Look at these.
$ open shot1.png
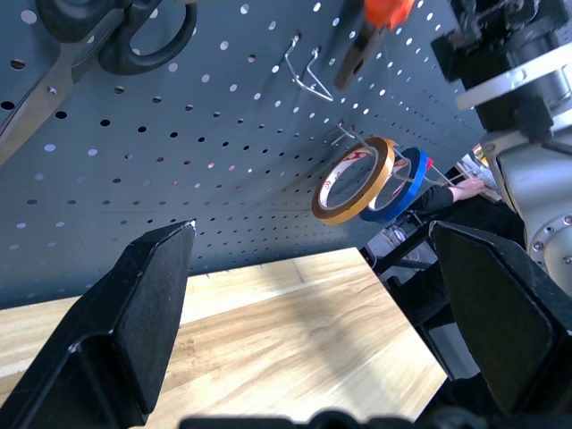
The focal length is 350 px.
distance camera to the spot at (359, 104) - 0.35 m.
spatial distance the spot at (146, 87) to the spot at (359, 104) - 0.21 m.
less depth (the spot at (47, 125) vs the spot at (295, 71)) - The spot at (47, 125).
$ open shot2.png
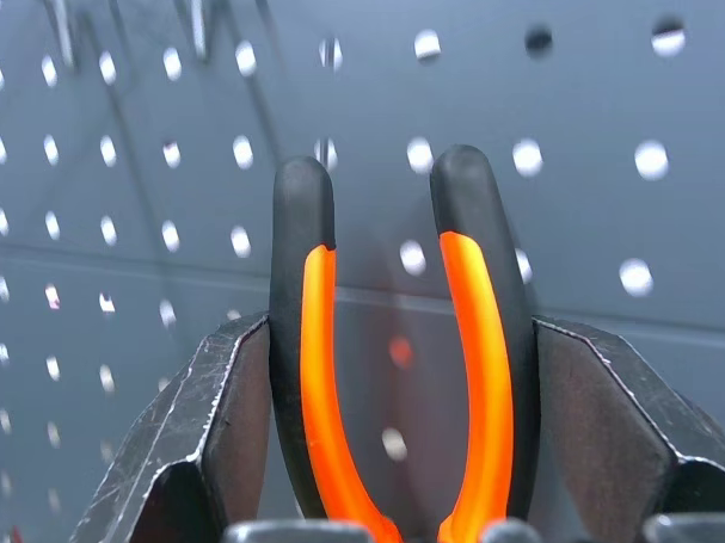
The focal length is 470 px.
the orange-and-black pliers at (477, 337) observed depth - 0.09 m.
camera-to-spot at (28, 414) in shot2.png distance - 0.17 m.
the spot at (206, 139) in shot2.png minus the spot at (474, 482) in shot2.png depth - 0.06 m.
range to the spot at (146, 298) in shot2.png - 0.15 m.
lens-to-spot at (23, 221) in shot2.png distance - 0.17 m.
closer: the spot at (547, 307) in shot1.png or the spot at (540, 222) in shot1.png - The spot at (547, 307) in shot1.png.
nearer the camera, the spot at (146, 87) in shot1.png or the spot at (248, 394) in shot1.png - The spot at (146, 87) in shot1.png.
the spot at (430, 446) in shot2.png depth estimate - 0.12 m.
